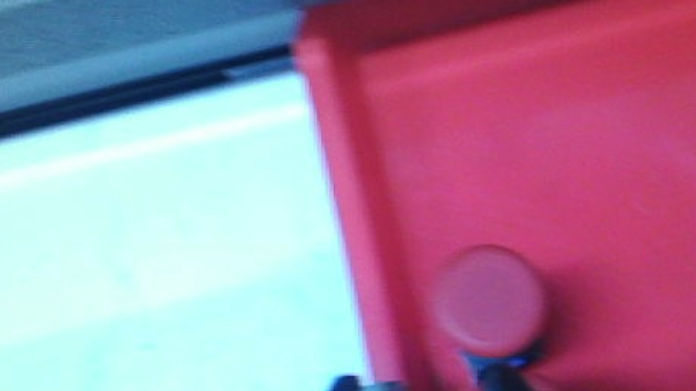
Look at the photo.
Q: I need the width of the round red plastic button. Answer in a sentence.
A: Width-wise, the round red plastic button comes in at 3.8 cm.
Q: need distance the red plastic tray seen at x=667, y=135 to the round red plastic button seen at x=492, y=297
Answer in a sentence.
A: The red plastic tray and the round red plastic button are 14.4 cm apart.
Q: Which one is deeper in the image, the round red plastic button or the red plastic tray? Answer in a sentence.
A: Out of the red plastic tray and the round red plastic button, the one further from the camera is the red plastic tray.
